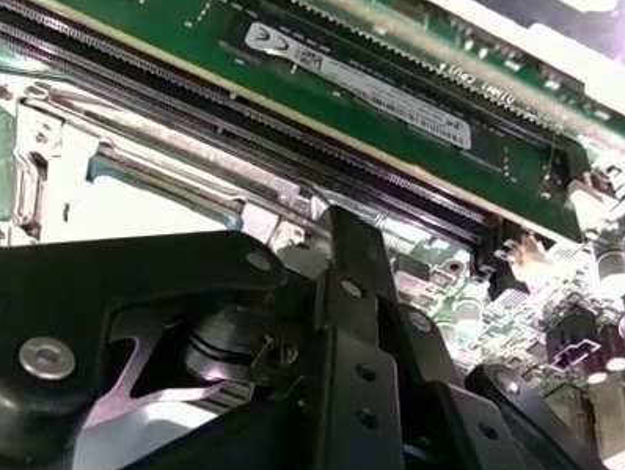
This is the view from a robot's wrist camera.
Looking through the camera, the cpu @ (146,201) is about 17 centimeters away.
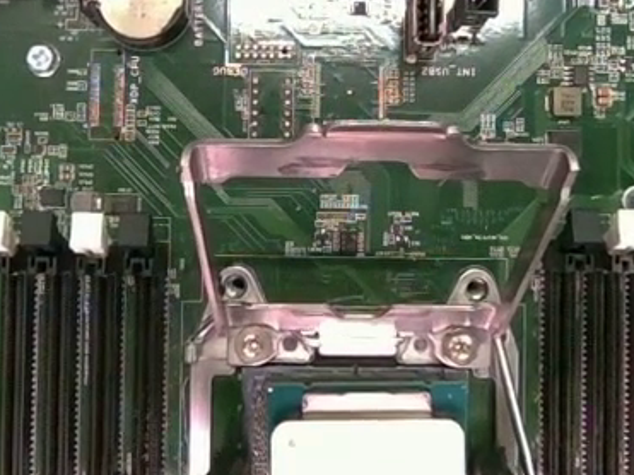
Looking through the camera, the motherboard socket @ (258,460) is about 15 centimeters away.
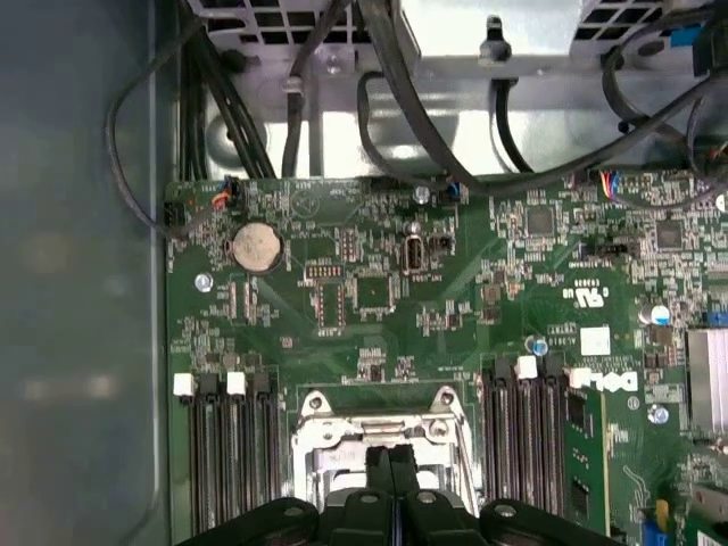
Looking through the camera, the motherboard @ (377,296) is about 20 centimeters away.
